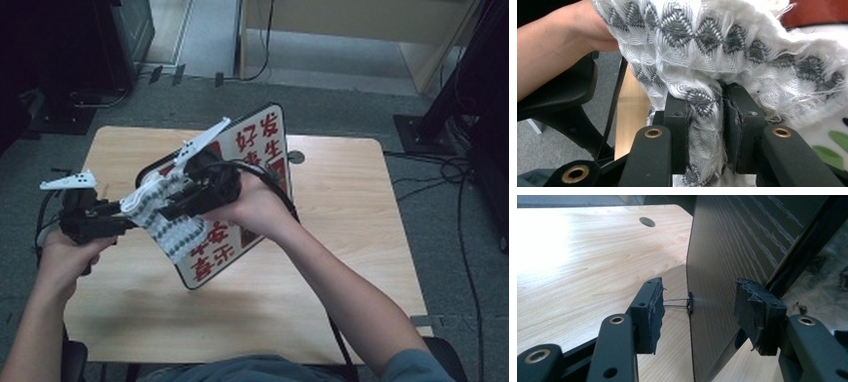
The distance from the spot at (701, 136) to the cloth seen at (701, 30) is 43 mm.
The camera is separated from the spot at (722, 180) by 97 mm.
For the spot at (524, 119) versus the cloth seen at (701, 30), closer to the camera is the cloth seen at (701, 30).
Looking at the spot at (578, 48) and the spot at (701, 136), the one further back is the spot at (578, 48).
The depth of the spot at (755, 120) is 74 mm.
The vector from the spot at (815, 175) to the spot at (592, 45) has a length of 257 mm.
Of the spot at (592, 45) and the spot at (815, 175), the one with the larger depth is the spot at (592, 45).
